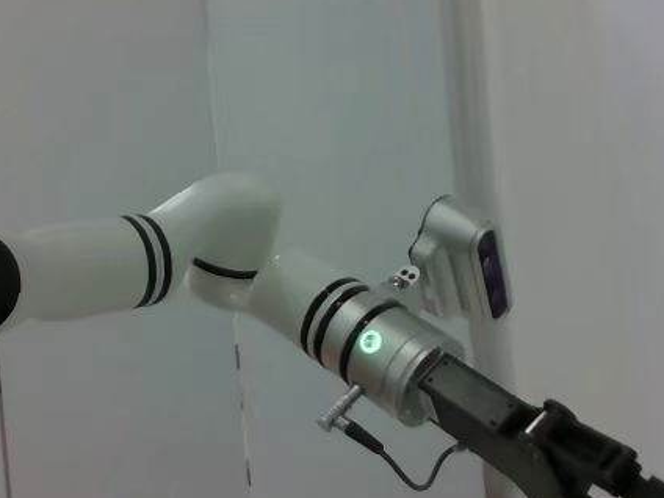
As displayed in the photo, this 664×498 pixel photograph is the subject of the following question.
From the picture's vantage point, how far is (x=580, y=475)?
21.55 inches

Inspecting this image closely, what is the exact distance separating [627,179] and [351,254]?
53.9 cm

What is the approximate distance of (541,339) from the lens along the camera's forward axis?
3.996 feet

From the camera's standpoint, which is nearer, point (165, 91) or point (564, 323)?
point (564, 323)

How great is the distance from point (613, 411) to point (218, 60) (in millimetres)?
762

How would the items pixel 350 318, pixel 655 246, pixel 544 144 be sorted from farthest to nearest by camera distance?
pixel 544 144
pixel 655 246
pixel 350 318

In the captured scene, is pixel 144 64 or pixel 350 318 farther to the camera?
pixel 144 64

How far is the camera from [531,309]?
1.24 metres

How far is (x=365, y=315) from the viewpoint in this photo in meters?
0.67

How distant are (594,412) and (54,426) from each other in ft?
2.51

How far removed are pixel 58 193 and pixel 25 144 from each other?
8.4 centimetres

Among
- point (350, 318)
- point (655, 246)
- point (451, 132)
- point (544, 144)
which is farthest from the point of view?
point (451, 132)

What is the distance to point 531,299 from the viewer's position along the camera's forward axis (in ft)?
4.06

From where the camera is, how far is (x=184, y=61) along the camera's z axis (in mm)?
1420

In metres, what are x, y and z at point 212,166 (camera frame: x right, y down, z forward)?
(-0.180, -0.123, 1.418)

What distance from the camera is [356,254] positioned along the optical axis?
1.43 meters

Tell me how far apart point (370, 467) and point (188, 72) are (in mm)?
652

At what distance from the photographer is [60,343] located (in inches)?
54.49

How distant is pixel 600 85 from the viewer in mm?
1007

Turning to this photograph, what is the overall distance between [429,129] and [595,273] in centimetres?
45.4

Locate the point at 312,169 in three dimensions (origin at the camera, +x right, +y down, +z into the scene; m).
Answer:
(-0.030, -0.119, 1.429)

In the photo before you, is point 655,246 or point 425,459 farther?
point 425,459

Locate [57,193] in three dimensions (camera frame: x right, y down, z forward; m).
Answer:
(-0.405, -0.082, 1.392)
